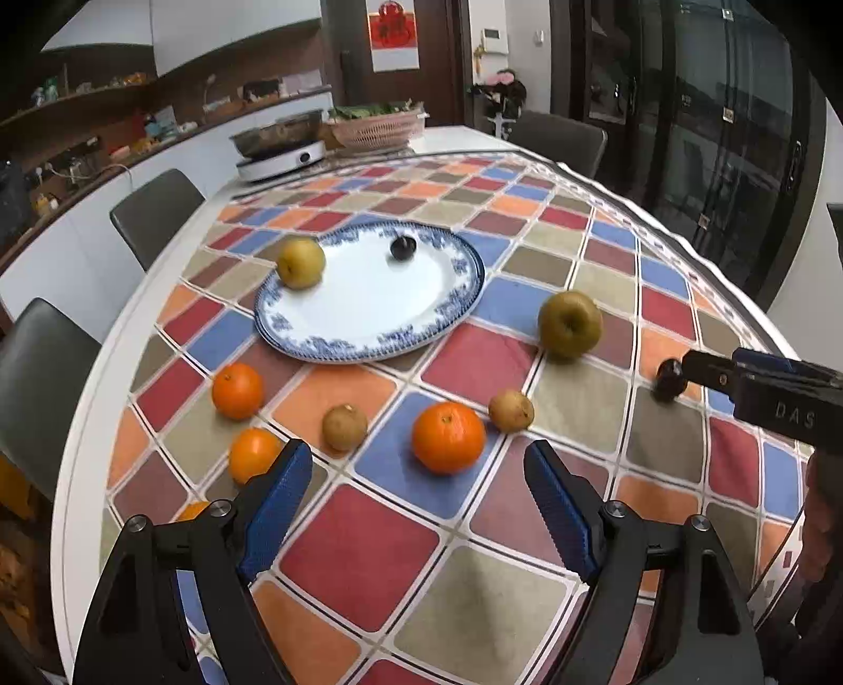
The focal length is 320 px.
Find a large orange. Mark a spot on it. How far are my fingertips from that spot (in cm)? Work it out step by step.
Where the fingertips would meet: pixel (417, 442), depth ≈ 13.1 cm
Large orange: pixel (449, 436), depth ≈ 16.0 cm
Forward = object depth - fingertip depth = 16.0 - 13.1 = 2.9 cm
Right of the fingertips ≈ 1.6 cm
Down from the fingertips ≈ 0.5 cm
Distance = sqrt(forward^2 + right^2 + down^2) = sqrt(2.9^2 + 1.6^2 + 0.5^2) = 3.3 cm
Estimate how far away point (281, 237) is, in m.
0.405
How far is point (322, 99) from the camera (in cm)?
134.5
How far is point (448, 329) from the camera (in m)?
0.236
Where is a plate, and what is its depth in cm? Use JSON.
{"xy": [373, 307], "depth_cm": 27.4}
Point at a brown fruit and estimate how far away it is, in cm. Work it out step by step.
Position in the image: (510, 408)
Edge pixels: (505, 390), (517, 431)
Apparent size = sqrt((517 - 505)^2 + (431 - 390)^2) = 43 px
True size ≈ 2.5 cm
Distance from the camera = focal length * true size / apparent size = 320 * 2.5 / 43 = 18.6 cm
